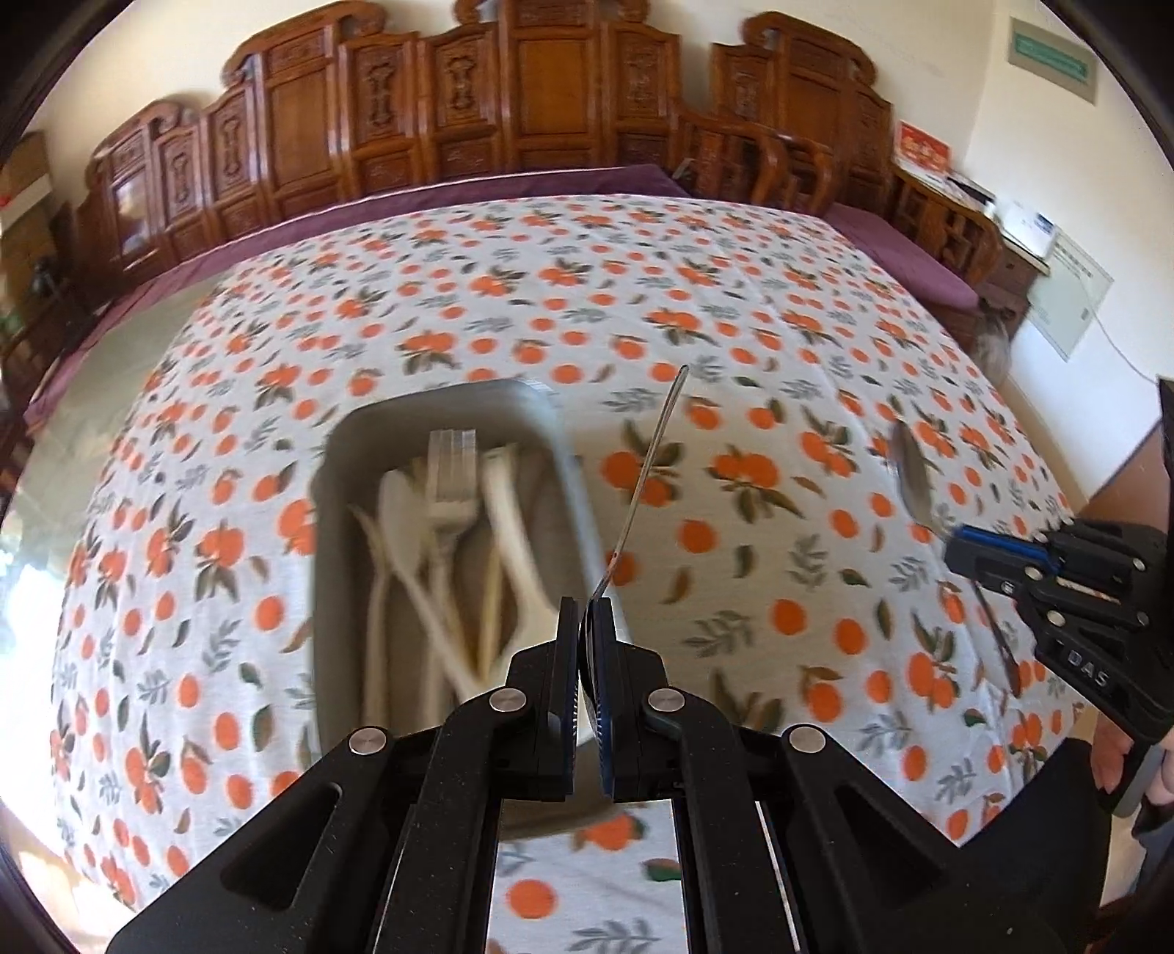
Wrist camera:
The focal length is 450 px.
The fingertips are three inches off the work surface.
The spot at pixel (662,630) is zero inches above the work surface.
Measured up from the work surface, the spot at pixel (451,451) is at one inch.
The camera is eight inches above the work surface.
